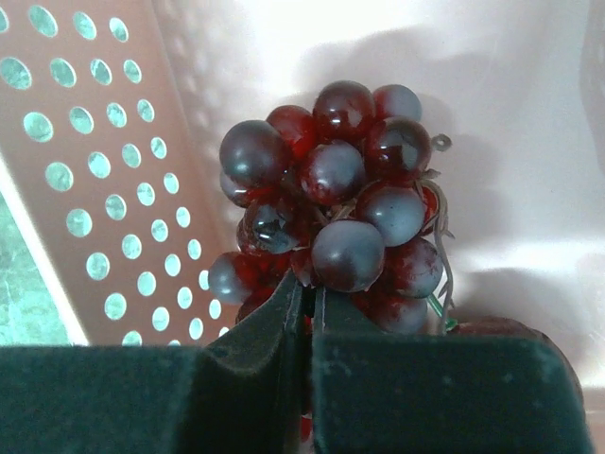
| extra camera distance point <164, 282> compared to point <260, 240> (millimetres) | 35 |
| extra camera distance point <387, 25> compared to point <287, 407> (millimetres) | 85 |
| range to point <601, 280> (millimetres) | 158 |
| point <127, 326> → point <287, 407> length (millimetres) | 98 |
